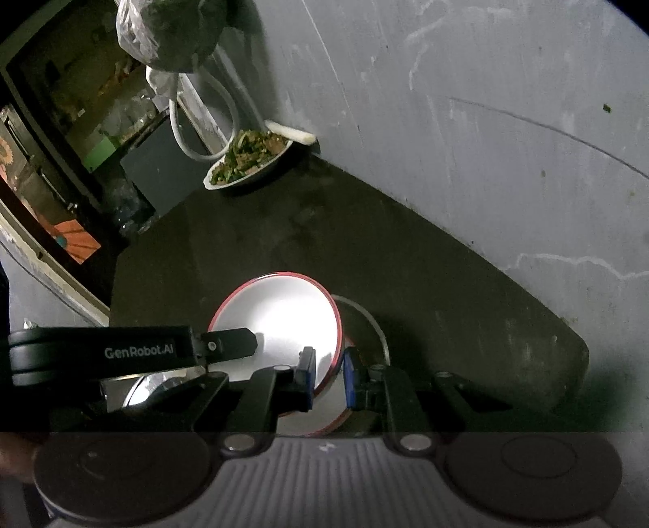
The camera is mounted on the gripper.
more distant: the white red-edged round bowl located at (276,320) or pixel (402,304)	pixel (402,304)
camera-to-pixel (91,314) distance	34 inches
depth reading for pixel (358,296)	11 inches
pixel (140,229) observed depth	62 inches
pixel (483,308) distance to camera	9 inches
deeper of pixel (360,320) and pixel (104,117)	pixel (104,117)
